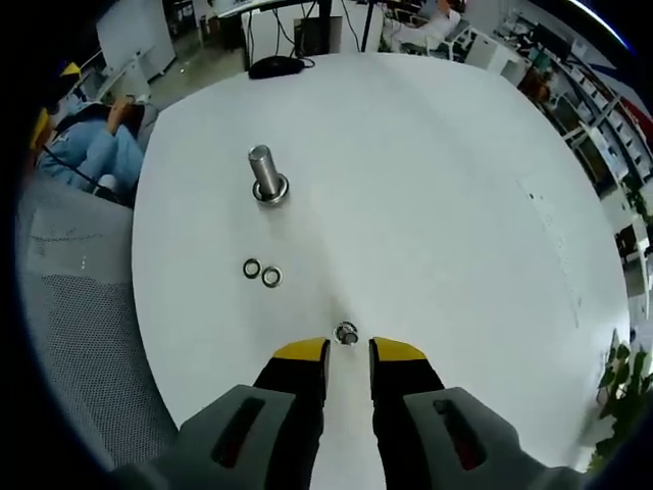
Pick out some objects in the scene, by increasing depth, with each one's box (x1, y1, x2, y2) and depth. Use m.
small metal ring: [261, 266, 283, 288]; 0.186 m
silver metal bolt: [248, 145, 289, 205]; 0.188 m
small metal ring: [252, 174, 289, 206]; 0.201 m
black computer mouse: [248, 55, 305, 80]; 0.291 m

